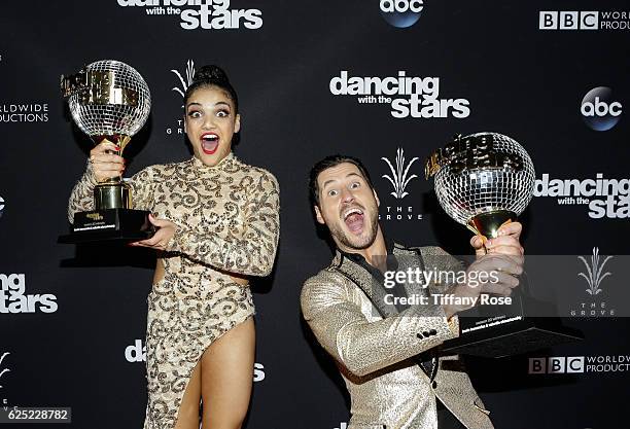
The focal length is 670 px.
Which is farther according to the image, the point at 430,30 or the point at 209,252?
the point at 430,30

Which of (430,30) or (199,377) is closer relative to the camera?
(199,377)

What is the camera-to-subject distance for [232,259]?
2.10 meters

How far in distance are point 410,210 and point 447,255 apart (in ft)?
2.52

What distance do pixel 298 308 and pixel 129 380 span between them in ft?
2.69

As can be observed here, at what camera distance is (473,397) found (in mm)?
2020

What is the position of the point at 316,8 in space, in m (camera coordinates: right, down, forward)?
(0.01, -0.90, 2.93)

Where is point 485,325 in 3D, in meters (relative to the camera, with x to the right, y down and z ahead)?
(0.41, 0.27, 1.61)

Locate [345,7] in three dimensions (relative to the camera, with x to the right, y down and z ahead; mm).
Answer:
(133, -907, 2936)

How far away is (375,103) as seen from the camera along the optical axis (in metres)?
2.95

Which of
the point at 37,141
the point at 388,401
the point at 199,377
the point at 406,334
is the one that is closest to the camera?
the point at 406,334

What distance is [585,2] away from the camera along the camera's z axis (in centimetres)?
299

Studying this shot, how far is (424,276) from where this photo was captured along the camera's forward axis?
217 centimetres

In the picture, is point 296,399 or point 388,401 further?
point 296,399

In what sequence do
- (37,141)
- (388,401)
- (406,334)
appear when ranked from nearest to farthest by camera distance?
1. (406,334)
2. (388,401)
3. (37,141)

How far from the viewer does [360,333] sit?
177 cm

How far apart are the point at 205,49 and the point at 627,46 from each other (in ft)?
6.18

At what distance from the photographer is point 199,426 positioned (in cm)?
237

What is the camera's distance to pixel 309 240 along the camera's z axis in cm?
298

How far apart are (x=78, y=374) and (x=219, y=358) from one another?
1030mm

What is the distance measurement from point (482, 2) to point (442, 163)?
4.96 feet

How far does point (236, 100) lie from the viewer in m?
2.38

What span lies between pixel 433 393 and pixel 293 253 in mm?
1179
